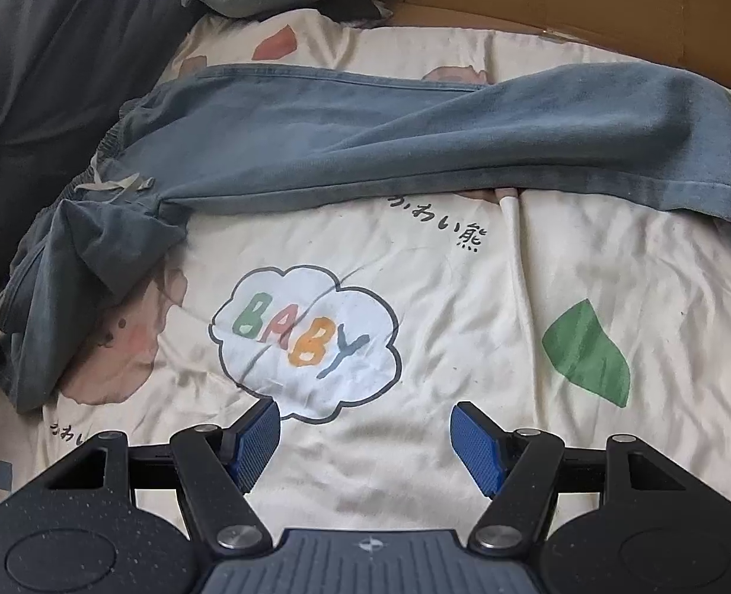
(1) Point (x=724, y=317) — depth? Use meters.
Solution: 0.239m
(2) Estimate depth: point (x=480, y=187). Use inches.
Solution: 14.5in
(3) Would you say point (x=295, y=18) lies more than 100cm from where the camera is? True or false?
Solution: false
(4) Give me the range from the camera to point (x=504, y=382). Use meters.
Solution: 0.275m
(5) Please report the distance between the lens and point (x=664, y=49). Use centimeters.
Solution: 39.0cm
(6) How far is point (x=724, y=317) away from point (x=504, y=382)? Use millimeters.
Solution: 175mm
